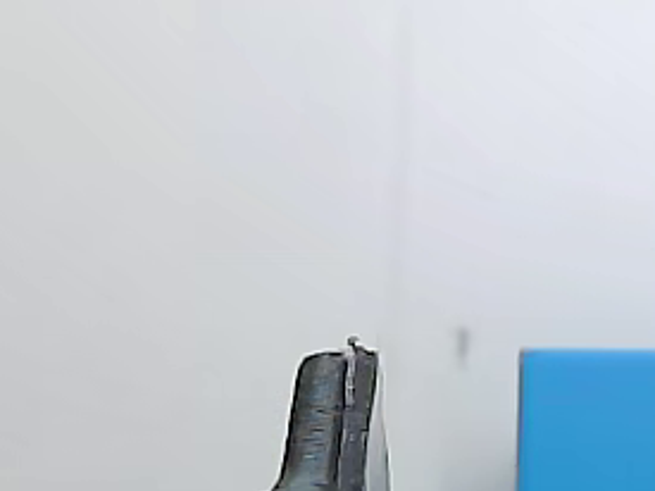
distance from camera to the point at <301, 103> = 254 millimeters
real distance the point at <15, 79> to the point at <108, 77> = 16 millimeters
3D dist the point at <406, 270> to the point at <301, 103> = 32 millimeters
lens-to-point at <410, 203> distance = 246 millimeters
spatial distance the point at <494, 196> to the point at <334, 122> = 27 millimeters
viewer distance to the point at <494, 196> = 245 millimeters
